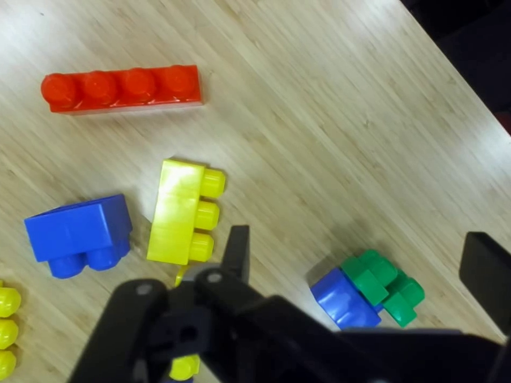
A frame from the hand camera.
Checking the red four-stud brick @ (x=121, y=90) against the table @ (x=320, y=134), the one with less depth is the red four-stud brick.
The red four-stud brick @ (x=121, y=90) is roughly 3.4 centimeters across.
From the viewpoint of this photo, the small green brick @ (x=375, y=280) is 34.8 centimeters away.
